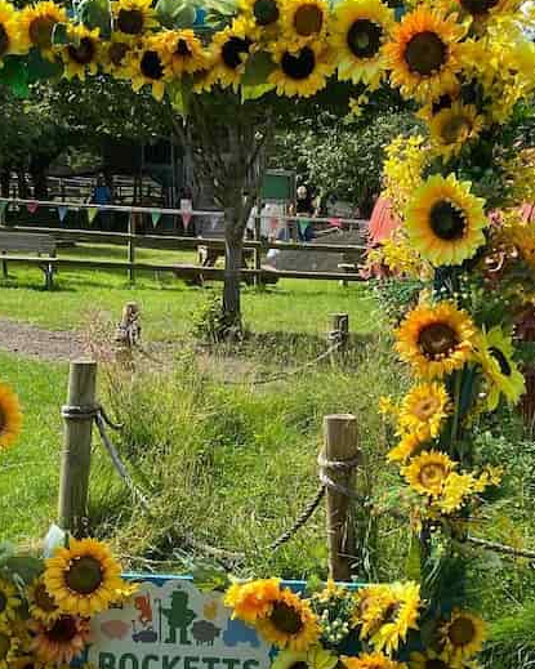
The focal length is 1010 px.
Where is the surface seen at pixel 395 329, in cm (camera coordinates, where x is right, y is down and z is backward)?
(38, -1, -311)

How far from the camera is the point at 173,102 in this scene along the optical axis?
3.27 meters

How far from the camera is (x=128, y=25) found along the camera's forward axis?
3125mm

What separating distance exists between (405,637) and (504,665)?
130 centimetres

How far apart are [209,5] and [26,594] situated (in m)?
1.85

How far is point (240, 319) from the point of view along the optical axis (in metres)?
12.3

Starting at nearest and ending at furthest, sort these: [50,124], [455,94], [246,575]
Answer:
[455,94] → [246,575] → [50,124]

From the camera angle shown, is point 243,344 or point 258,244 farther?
point 258,244

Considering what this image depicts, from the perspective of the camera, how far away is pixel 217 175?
12811mm

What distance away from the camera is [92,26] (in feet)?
10.2

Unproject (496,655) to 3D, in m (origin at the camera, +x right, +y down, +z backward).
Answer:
(0.95, 1.32, -4.08)

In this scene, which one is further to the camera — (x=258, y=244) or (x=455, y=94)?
(x=258, y=244)

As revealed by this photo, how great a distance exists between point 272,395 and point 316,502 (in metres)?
3.13

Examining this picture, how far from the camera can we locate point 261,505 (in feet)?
17.0

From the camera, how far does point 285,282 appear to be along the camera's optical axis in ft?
68.3

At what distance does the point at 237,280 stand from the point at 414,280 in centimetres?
897

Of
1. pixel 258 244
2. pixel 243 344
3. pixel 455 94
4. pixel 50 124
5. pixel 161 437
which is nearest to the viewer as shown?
pixel 455 94

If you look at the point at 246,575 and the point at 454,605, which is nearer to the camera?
the point at 454,605

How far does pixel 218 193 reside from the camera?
42.3 ft

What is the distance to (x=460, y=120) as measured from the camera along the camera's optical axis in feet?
9.40

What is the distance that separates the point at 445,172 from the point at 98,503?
297cm

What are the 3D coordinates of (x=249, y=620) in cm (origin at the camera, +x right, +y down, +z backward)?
(-5, 85, -292)

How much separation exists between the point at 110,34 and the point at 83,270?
17.1m
